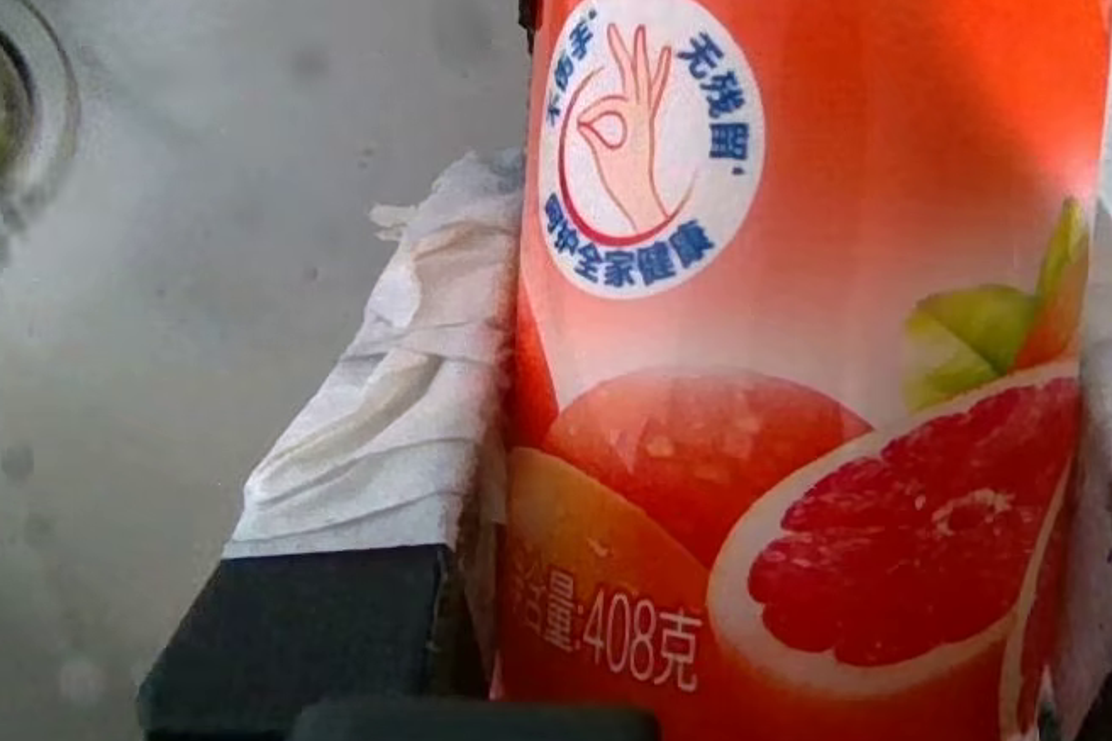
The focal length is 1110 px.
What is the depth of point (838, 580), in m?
0.091
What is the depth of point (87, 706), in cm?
44.4
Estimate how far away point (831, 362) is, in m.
0.090
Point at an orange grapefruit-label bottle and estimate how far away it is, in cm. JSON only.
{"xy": [824, 9], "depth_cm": 8.8}
